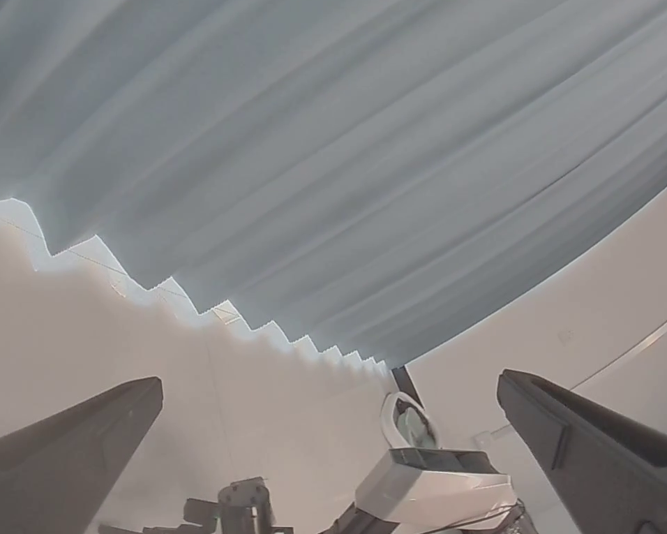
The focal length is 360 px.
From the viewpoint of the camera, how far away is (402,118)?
59.2 cm

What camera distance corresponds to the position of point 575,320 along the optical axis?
5.872ft

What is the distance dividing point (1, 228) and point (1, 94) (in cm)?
30.6

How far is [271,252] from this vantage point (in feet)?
2.72

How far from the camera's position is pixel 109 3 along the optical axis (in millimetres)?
278

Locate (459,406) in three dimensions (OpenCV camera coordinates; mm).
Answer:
(707, 804, 1976)

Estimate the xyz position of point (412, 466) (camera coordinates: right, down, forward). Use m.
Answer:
(0.077, 0.197, 0.336)

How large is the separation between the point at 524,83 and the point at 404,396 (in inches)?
65.32

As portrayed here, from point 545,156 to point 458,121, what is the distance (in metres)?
0.40

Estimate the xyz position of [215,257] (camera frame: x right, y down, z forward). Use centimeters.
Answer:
(-27.3, -1.8, 81.9)

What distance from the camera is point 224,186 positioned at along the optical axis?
2.105ft

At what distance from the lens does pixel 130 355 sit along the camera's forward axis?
26.44 inches

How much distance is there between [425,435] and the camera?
6.160 ft

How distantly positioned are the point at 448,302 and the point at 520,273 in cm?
38.8

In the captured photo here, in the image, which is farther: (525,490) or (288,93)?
(525,490)

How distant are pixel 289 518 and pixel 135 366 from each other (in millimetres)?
528

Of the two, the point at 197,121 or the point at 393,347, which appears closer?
the point at 197,121

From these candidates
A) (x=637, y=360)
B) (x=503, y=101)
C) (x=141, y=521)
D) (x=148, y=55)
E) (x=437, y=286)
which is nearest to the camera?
(x=148, y=55)

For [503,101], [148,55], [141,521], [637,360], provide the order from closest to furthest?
1. [148,55]
2. [141,521]
3. [503,101]
4. [637,360]

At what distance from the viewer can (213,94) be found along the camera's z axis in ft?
1.49

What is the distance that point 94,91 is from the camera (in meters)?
0.41

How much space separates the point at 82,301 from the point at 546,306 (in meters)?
2.10

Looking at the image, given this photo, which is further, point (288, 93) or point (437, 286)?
point (437, 286)
